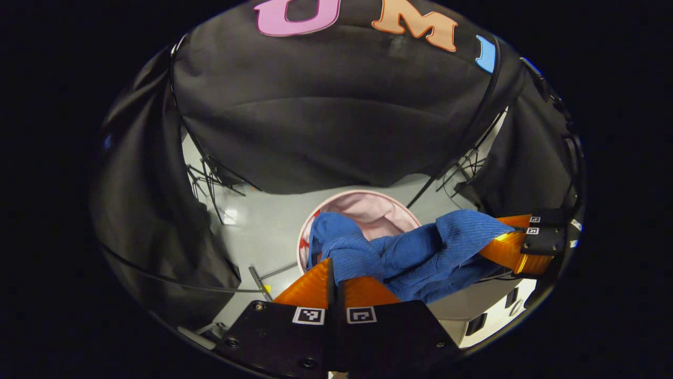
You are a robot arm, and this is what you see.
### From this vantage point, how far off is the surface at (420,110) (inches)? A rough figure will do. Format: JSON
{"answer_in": 22}

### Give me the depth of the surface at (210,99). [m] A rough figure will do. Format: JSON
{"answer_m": 0.39}

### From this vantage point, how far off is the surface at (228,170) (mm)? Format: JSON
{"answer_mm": 669}

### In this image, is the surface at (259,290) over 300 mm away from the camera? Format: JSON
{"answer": true}

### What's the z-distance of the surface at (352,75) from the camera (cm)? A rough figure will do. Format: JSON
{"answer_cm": 41}

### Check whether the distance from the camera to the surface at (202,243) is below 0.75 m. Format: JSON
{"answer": true}

